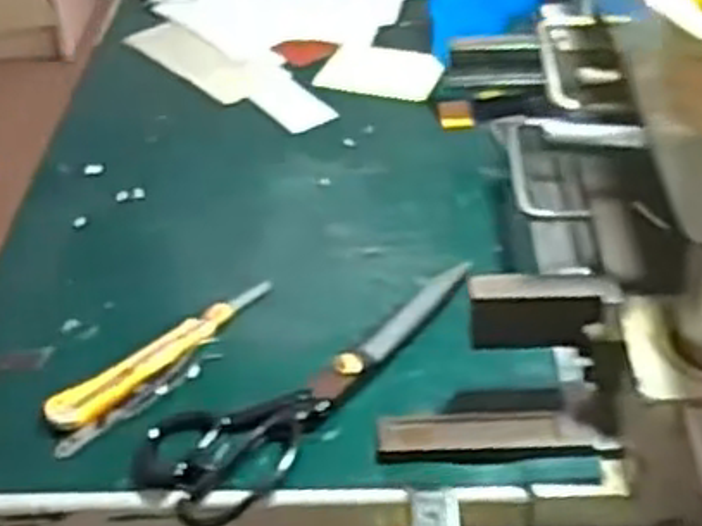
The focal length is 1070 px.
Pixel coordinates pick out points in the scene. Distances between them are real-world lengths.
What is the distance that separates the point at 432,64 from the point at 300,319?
0.341m

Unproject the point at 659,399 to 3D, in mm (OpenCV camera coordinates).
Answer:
(152, 67, 532)

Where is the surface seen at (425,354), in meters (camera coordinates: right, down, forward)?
(0.045, 0.056, 0.660)

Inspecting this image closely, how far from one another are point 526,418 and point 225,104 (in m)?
0.420

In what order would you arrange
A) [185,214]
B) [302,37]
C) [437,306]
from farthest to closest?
1. [302,37]
2. [185,214]
3. [437,306]

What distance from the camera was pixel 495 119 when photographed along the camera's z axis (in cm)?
85.5

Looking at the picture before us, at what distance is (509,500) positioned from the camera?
580mm

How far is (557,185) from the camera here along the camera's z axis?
2.534ft

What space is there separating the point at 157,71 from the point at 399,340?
0.408 meters

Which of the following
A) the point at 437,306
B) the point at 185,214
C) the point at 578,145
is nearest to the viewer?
the point at 578,145

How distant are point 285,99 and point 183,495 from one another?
0.415 meters

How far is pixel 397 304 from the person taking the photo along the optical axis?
690mm

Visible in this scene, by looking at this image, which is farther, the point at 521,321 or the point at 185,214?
the point at 185,214

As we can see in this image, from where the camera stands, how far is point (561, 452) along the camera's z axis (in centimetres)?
60.1

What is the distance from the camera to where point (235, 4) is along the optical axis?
3.360 feet

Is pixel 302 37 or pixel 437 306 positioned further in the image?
pixel 302 37

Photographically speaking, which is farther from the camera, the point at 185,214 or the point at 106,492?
the point at 185,214

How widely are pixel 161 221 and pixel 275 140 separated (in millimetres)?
127

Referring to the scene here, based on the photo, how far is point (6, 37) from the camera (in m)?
2.686

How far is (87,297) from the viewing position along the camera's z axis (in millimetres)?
714

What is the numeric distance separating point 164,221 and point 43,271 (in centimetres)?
9.2

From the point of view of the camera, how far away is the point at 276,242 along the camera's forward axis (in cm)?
75.1

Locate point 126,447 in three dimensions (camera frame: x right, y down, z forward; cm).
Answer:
(-12.7, 10.4, 61.1)
